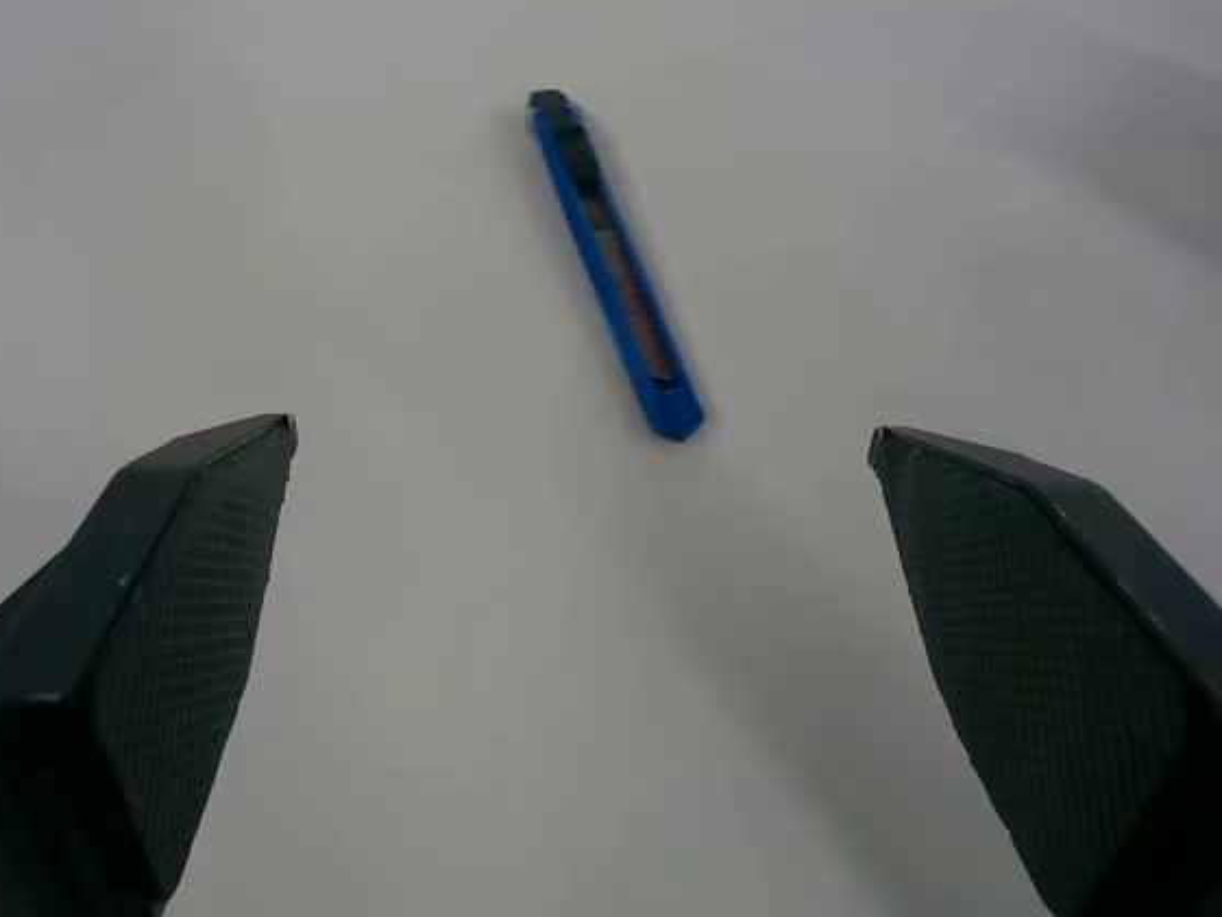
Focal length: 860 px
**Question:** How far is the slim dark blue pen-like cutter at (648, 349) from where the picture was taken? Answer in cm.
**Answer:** roughly 18.6 cm

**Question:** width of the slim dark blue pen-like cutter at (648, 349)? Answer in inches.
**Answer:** roughly 0.5 in

